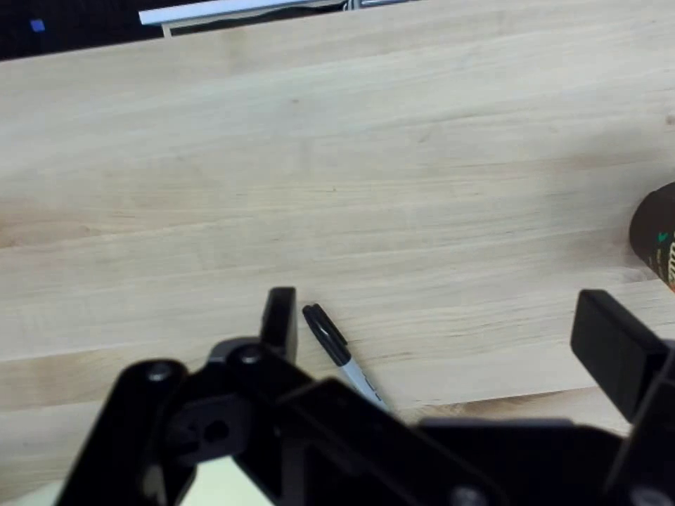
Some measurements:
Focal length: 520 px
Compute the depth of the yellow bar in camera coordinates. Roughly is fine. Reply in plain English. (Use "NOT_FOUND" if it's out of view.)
NOT_FOUND

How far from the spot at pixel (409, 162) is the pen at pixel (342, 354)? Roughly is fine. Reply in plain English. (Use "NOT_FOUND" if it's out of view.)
Just about 5 inches.

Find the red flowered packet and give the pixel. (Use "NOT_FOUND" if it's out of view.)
NOT_FOUND

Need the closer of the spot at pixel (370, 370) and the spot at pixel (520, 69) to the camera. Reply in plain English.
Should be the spot at pixel (520, 69).

